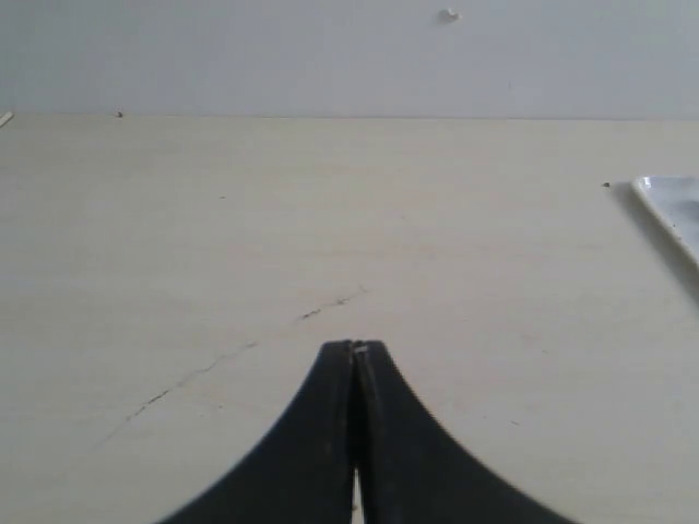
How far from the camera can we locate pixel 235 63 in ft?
2.073

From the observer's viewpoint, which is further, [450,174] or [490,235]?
[450,174]

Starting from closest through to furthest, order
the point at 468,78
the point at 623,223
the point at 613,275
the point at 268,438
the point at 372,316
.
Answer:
the point at 268,438, the point at 372,316, the point at 613,275, the point at 623,223, the point at 468,78

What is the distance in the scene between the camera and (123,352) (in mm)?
354

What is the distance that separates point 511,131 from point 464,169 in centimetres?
12.9

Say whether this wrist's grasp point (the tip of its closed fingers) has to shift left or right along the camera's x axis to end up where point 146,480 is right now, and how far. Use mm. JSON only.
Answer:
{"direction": "left", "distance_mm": 106}

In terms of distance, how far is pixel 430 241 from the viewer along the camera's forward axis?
1.523ft

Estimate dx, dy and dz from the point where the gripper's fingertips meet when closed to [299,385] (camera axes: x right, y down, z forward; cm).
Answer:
(-3.1, 6.0, 21.5)

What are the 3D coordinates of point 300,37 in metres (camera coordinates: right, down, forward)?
(-0.054, -0.229, 0.618)

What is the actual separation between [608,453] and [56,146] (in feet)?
1.929

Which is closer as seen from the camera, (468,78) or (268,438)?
(268,438)

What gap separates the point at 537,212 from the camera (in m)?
0.509

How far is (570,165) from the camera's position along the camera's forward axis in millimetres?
590

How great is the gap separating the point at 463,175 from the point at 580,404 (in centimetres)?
29.1

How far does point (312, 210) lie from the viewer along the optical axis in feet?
1.647

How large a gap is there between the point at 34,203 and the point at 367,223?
30.6 cm

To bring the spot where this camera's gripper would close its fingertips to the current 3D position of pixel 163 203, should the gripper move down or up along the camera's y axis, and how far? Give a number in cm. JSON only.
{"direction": "up", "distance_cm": 6.4}

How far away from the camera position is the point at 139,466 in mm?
289

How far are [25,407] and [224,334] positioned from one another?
120 mm

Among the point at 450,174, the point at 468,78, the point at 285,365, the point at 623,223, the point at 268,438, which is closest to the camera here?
the point at 268,438

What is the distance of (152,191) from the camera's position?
520 mm

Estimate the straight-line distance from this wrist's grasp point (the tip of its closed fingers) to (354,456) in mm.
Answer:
21

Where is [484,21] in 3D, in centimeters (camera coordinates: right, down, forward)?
(15.6, -24.8, 62.0)

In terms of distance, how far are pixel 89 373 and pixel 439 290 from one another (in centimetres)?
24.7

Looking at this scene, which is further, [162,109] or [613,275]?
[162,109]

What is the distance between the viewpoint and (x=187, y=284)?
0.411 metres

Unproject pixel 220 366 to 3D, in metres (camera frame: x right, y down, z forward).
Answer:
(-0.082, 0.083, 0.346)
